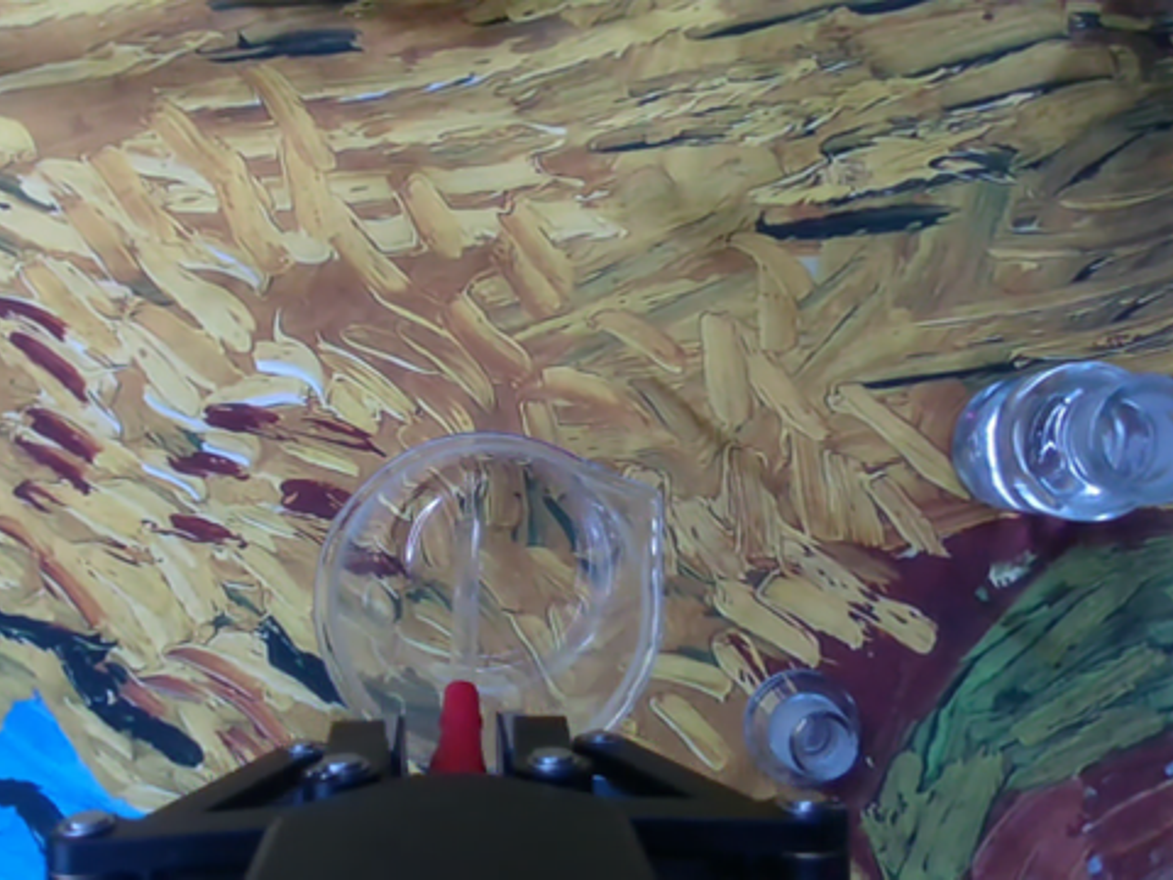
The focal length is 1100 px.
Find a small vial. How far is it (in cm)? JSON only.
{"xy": [1086, 436], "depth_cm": 30.7}
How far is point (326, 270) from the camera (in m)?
0.378
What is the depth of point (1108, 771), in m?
0.369
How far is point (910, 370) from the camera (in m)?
0.374
